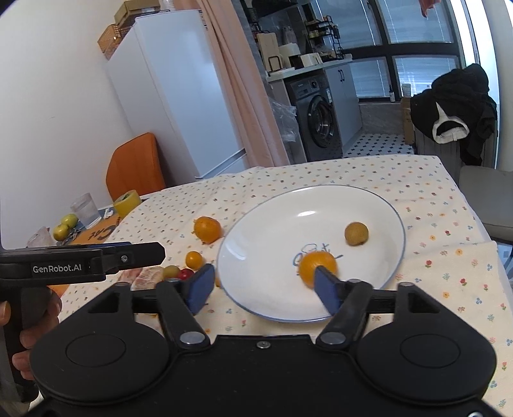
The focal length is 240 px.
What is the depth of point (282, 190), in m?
0.44
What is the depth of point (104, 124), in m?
1.14
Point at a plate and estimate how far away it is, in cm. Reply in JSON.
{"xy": [256, 231], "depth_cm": 31.5}
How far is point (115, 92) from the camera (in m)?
1.14
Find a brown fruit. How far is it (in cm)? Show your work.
Pixel: (356, 233)
Edge pixels: (356, 221), (356, 246)
Apparent size = 246 - 221 = 25 px
Real size: about 2.8 cm
Depth = focal length * real size / apparent size = 240 * 2.8 / 25 = 26.9 cm
